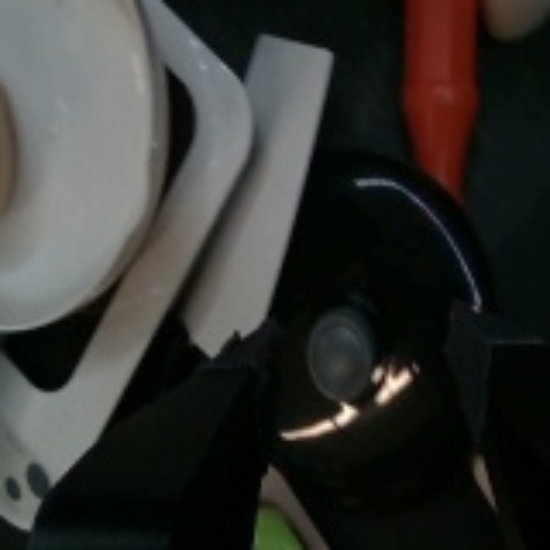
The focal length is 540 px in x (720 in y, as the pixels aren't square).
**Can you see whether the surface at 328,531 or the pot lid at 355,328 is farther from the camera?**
the surface at 328,531

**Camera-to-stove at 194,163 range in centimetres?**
approx. 23.9 centimetres

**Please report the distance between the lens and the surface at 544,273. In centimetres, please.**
approx. 23.1 centimetres

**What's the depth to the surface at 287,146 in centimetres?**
approx. 23.5 centimetres

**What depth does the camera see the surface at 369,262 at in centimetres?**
approx. 22.0 centimetres

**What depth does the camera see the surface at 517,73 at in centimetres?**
approx. 23.4 centimetres

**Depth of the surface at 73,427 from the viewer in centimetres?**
approx. 25.1 centimetres

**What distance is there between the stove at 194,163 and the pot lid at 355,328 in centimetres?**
approx. 8.8 centimetres

